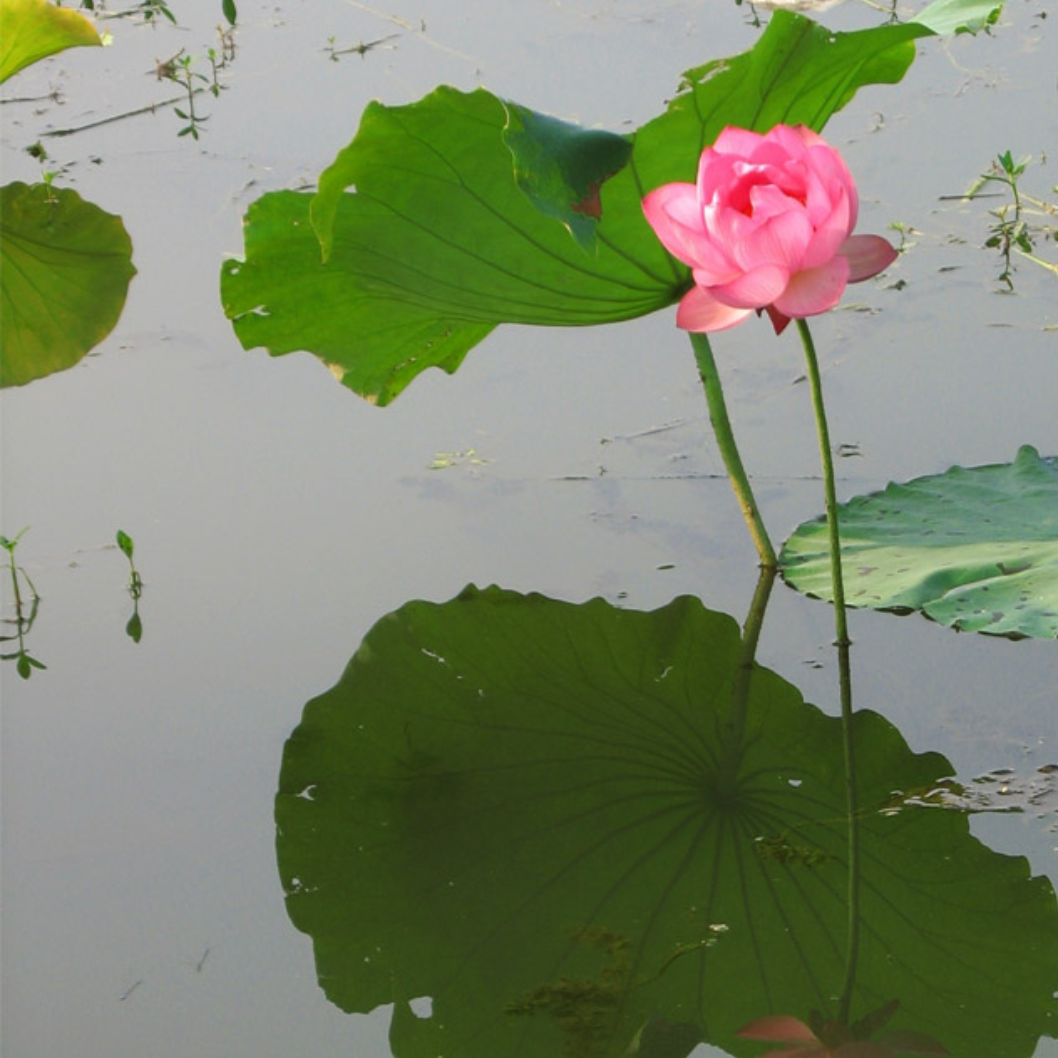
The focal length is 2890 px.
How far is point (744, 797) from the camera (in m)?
1.895
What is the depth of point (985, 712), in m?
1.969
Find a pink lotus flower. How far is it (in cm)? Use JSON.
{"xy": [765, 230], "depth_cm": 179.4}
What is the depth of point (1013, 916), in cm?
177.8
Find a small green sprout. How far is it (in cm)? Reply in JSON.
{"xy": [133, 586], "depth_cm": 222.2}
